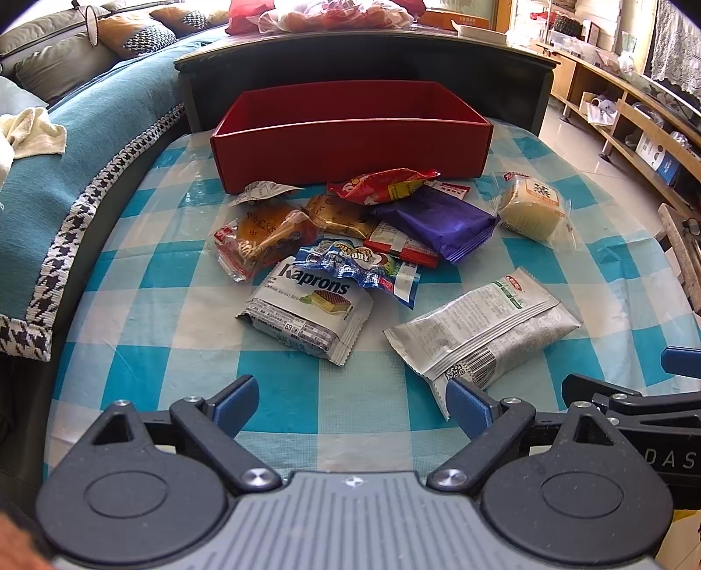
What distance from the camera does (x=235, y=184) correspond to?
30.8 centimetres

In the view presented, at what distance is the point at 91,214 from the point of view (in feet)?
0.71

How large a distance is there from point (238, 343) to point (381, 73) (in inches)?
17.28

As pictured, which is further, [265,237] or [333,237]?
[333,237]

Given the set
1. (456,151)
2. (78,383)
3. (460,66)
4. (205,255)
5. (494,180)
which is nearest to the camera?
(78,383)

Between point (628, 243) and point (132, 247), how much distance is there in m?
0.53

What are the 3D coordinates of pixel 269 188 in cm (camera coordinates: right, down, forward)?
(-7.4, -10.3, 27.0)

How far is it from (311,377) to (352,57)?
0.44 metres

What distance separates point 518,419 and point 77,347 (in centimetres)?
31.3

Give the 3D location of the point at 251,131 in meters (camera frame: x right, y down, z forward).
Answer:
(-0.096, -0.162, 0.264)

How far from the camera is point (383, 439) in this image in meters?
0.18

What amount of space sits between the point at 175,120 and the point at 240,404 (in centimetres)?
54.6

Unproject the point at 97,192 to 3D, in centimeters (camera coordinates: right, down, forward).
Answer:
(-26.6, -11.6, 24.7)

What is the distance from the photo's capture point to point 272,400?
0.19m

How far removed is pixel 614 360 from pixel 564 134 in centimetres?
147.3

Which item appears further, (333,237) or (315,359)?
(333,237)

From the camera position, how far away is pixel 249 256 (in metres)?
0.23

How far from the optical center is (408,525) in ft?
0.15

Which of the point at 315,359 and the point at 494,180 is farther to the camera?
the point at 494,180

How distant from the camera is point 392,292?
0.22 metres

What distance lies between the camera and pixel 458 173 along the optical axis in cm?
33.1

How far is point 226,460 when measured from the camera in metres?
0.06

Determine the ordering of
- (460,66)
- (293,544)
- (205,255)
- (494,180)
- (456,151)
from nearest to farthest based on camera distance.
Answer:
(293,544) → (205,255) → (456,151) → (494,180) → (460,66)
